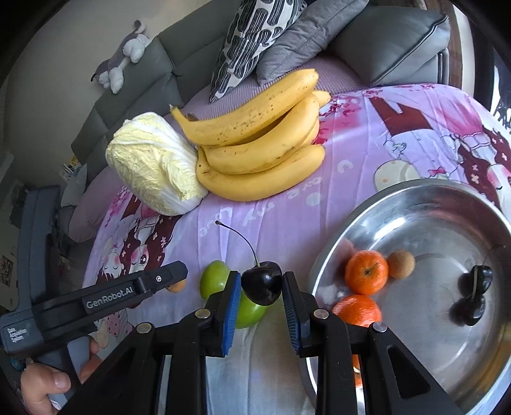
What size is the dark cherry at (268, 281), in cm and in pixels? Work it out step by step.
Real span ≈ 2.7 cm
Edge pixels: (245, 294), (282, 275)
Apparent span = √((282 − 245)² + (294 − 275)²) = 42 px
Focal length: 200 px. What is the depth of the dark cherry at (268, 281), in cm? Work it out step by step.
Distance = focal length × real span / apparent span = 200 × 2.7 / 42 = 12.9 cm
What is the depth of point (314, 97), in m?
0.203
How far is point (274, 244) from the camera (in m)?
0.209
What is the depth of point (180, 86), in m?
0.799
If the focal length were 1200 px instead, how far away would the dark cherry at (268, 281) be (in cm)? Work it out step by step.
Distance = focal length × real span / apparent span = 1200 × 2.7 / 42 = 77.1 cm
